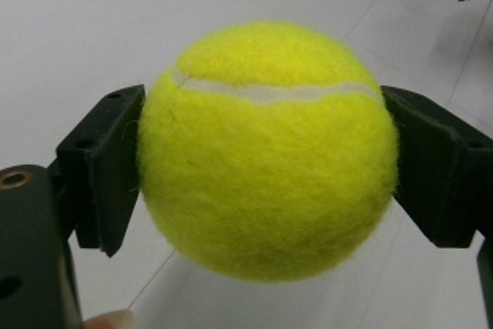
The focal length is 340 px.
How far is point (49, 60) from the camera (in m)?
0.201
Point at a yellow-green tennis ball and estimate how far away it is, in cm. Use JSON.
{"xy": [267, 133], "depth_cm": 5.9}
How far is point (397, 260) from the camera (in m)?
0.185
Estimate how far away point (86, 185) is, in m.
0.073
